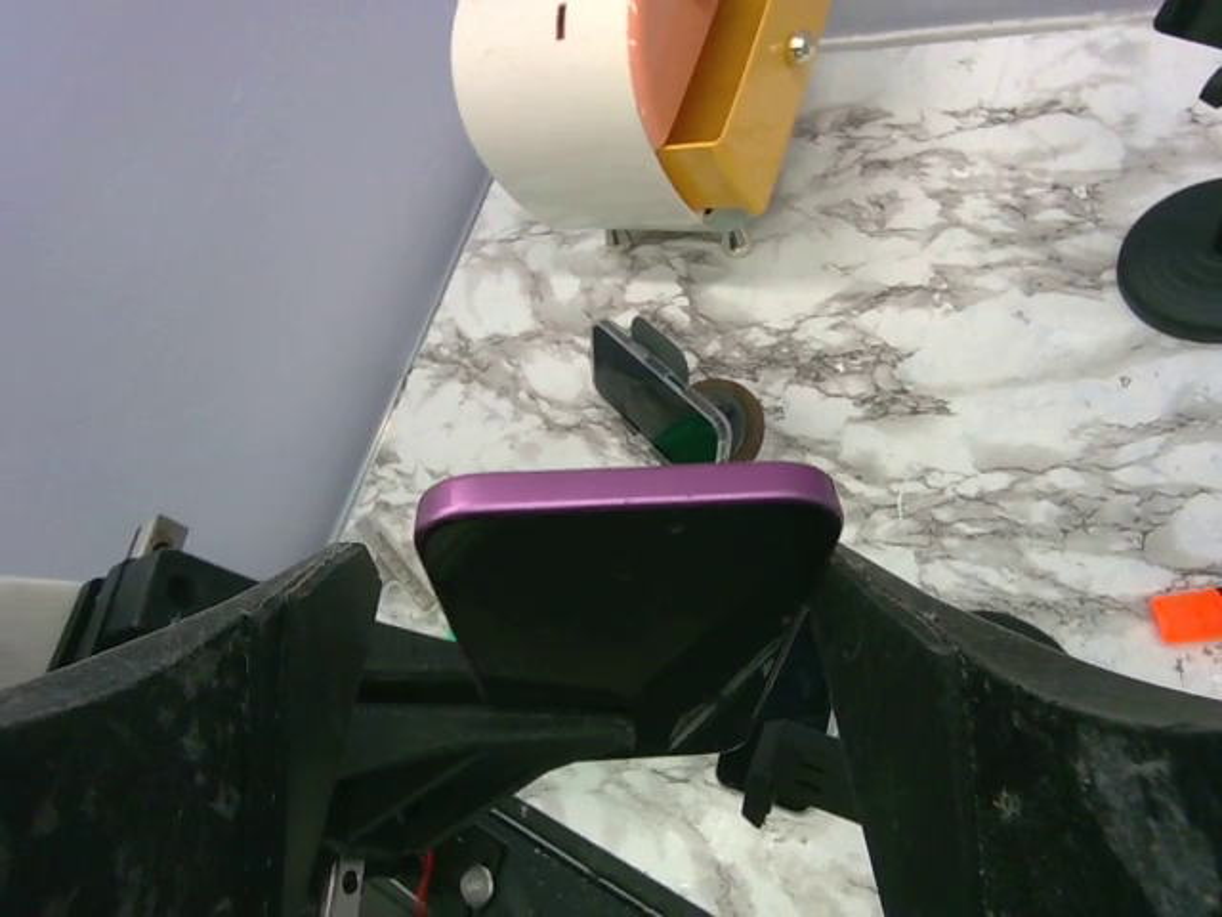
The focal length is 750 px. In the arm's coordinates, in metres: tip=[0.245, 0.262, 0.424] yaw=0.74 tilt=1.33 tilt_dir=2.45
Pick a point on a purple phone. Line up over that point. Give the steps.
Purple phone: pixel (642, 593)
Spot straight below the gripper: (587, 562)
Gap right in the image ~ 0.014 m
Gap up in the image ~ -0.009 m
Image right, in the arm's axes = (cos(yaw), sin(yaw)) = (cos(0.74), sin(0.74)) = (0.738, 0.674)
Image up, in the arm's axes = (-sin(yaw), cos(yaw)) = (-0.674, 0.738)
Move = gap right * image right + gap up * image up = 0.014 * (0.738, 0.674) + (-0.009) * (-0.674, 0.738) = (0.016, 0.003) m
Target = tip + move = (0.245, 0.262) + (0.016, 0.003) = (0.261, 0.265) m
Distance to move = sqrt(0.016**2 + 0.003**2) = 0.016 m
Lined up before moving (within 0.02 m)? 0.016 < 0.02, so yes
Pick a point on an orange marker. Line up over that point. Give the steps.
Orange marker: pixel (1186, 616)
Spot straight below the gripper: (587, 562)
Gap right in the image ~ 0.153 m
Gap up in the image ~ 0.047 m, ignoring height (the point only appears below the landing spot because of the viewpoint)
Image right, in the arm's axes = (cos(yaw), sin(yaw)) = (cos(0.74), sin(0.74)) = (0.738, 0.674)
Image up, in the arm's axes = (-sin(yaw), cos(yaw)) = (-0.674, 0.738)
Move = gap right * image right + gap up * image up = 0.153 * (0.738, 0.674) + 0.047 * (-0.674, 0.738) = (0.081, 0.138) m
Target = tip + move = (0.245, 0.262) + (0.081, 0.138) = (0.326, 0.400) m
Distance to move = sqrt(0.081**2 + 0.138**2) = 0.160 m
Lined up before moving (within 0.02 m)? 0.160 >= 0.02, so no
